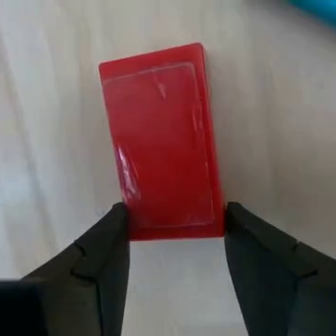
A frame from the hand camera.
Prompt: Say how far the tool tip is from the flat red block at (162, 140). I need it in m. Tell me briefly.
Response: My estimate: 0.033 m.

